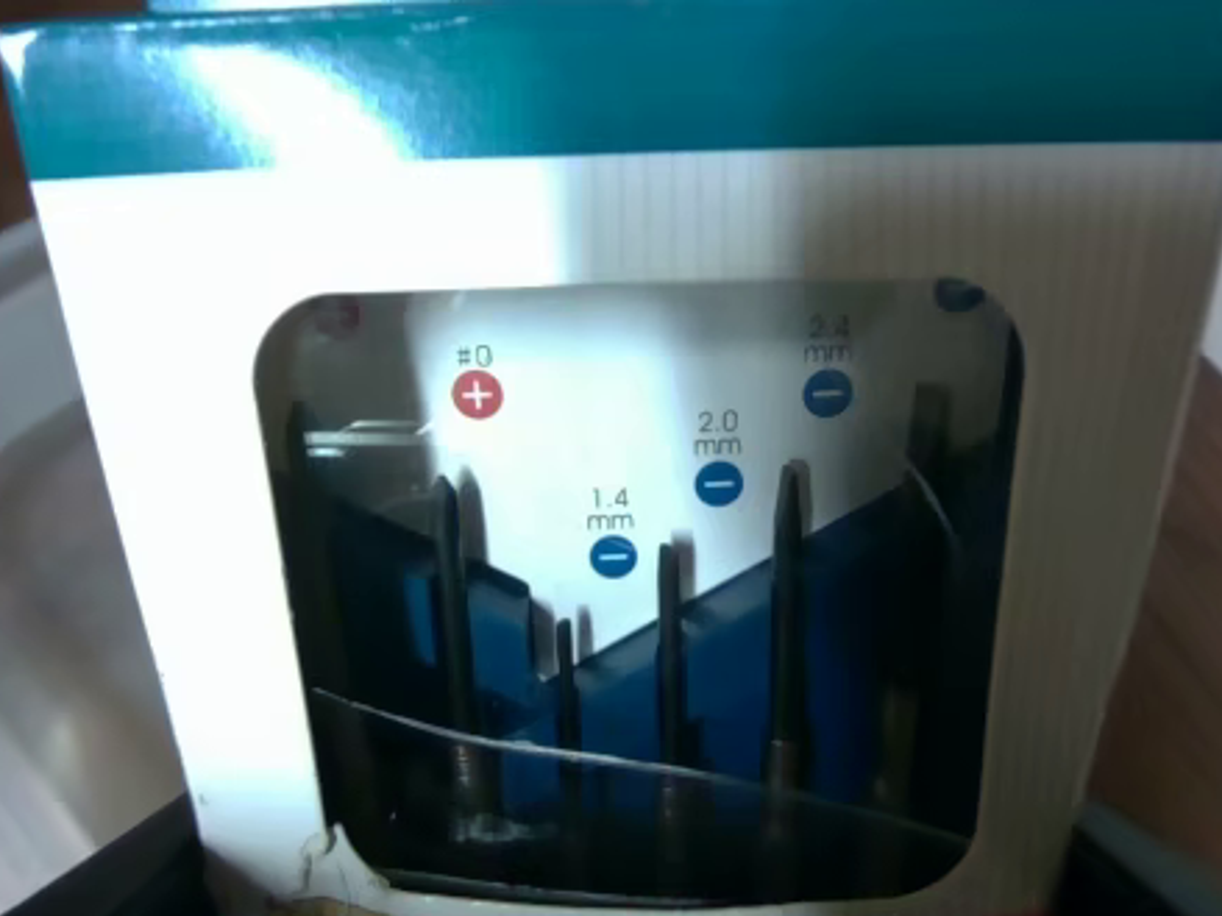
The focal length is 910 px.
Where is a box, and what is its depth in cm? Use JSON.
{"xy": [722, 725], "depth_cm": 7.4}
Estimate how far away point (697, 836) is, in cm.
7.3
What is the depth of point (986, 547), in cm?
6.5
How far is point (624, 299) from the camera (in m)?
0.070
